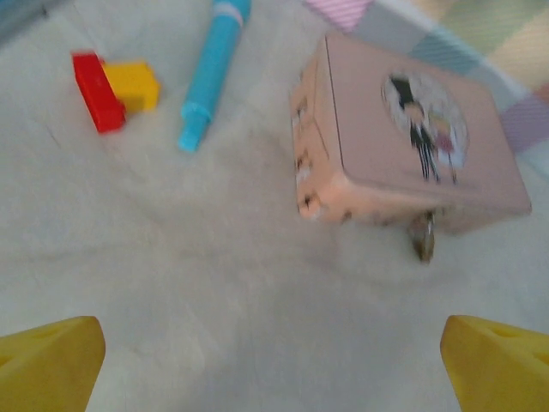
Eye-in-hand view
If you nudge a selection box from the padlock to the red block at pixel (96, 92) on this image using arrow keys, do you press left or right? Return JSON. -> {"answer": "left"}
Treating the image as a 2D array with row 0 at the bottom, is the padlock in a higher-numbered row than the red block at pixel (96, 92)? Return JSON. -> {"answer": "no"}
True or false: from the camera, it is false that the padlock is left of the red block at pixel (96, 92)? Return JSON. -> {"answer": "true"}
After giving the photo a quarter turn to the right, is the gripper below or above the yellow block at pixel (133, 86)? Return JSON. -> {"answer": "below"}
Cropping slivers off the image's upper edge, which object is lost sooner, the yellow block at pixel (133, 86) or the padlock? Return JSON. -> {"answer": "the yellow block"}
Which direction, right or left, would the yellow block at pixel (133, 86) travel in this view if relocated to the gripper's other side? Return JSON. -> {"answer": "right"}
